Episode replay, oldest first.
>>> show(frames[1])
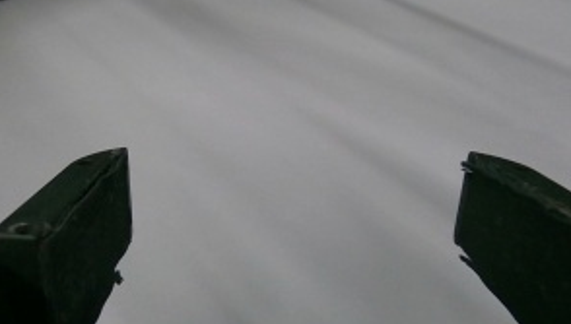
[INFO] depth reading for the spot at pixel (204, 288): 183 millimetres
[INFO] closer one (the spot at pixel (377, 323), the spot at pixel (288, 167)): the spot at pixel (377, 323)
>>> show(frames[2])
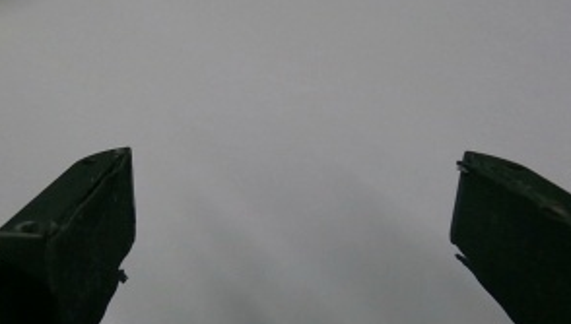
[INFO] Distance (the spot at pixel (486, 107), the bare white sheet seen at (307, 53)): 106 millimetres
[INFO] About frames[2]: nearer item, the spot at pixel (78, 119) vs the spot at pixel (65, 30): the spot at pixel (78, 119)
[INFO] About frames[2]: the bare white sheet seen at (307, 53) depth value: 264 millimetres
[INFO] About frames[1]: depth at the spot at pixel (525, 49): 295 millimetres
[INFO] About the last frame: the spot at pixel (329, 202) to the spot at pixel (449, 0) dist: 190 millimetres
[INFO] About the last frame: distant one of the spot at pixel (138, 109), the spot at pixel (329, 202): the spot at pixel (138, 109)
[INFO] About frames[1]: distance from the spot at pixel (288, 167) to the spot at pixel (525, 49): 192 millimetres
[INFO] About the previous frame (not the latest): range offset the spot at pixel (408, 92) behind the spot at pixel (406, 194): 50 millimetres
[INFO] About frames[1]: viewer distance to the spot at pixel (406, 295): 182 millimetres
